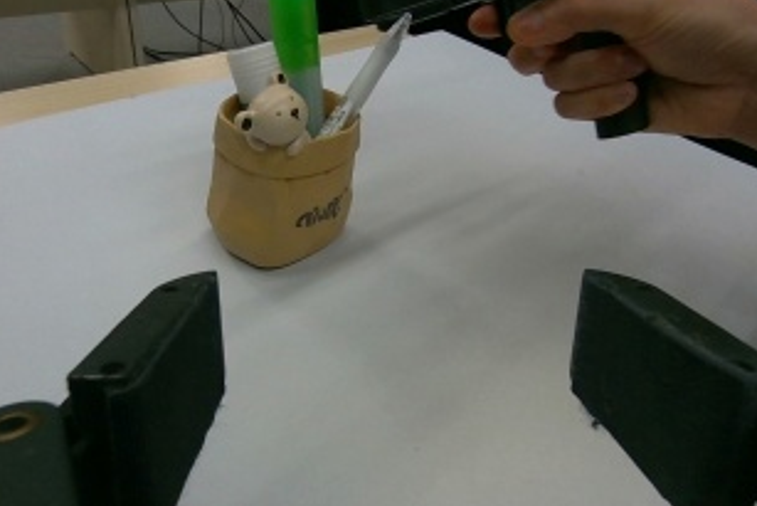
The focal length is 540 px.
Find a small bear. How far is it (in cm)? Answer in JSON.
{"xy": [272, 122], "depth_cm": 23.8}
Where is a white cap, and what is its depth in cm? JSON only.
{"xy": [255, 60], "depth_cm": 26.9}
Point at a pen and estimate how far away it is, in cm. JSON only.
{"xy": [348, 107], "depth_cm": 28.9}
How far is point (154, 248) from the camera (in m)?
0.304
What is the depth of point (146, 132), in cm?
39.6
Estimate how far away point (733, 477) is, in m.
0.069
